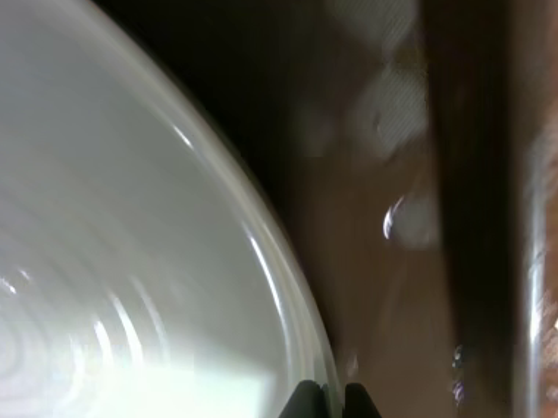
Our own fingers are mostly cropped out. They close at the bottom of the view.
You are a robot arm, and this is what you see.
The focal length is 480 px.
Forward gap along the tool axis between gripper tips and the plate at (x=40, y=263)? A rough figure will do. Answer: Close to 20 mm.
distance left right from fingers to the plate at (x=40, y=263)? A rough figure will do. Answer: About 64 mm left, I think.
